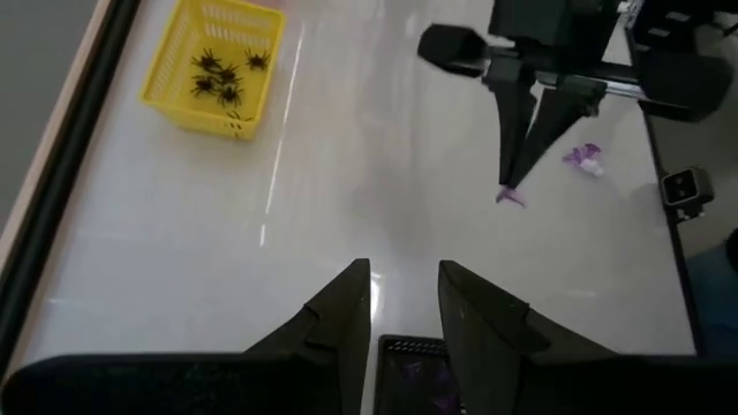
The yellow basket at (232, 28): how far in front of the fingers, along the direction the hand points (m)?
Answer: 0.388 metres
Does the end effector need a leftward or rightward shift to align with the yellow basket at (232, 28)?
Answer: Left
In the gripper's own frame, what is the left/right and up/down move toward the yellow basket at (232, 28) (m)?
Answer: Left by 0.177 metres, up by 0.110 metres
